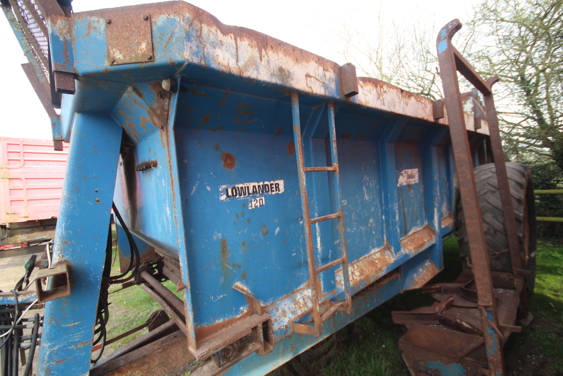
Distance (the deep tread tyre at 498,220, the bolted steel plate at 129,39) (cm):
356
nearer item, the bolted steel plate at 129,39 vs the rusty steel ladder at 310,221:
bolted steel plate
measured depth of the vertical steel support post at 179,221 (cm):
177
